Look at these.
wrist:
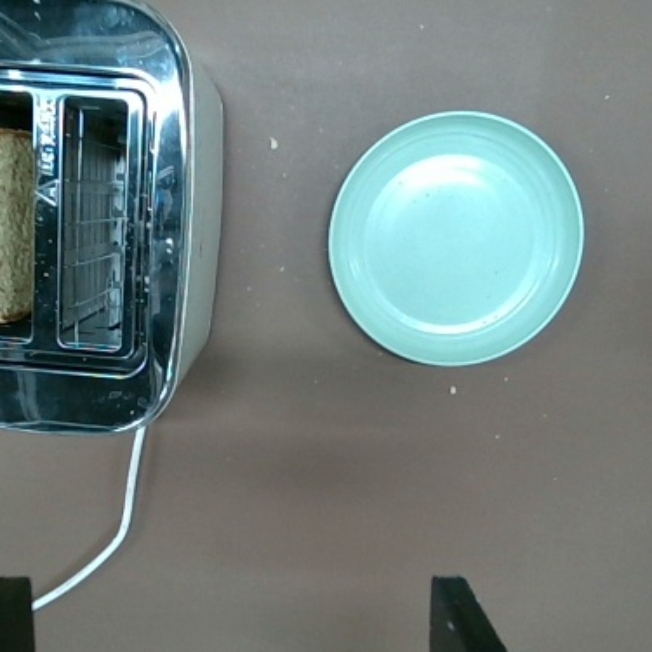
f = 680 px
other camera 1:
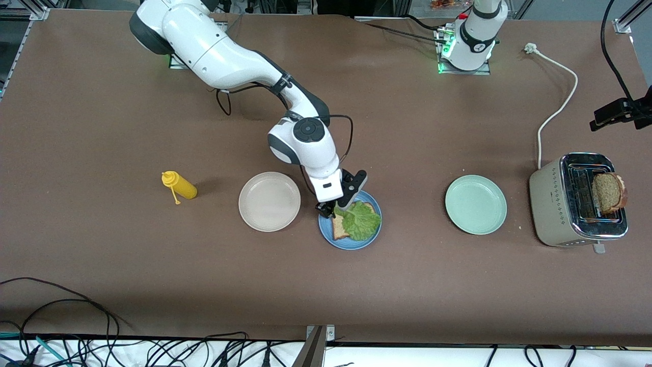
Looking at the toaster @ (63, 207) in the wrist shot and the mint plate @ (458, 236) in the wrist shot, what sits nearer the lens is the toaster.
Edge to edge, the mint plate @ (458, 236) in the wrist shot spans 7.9 inches.
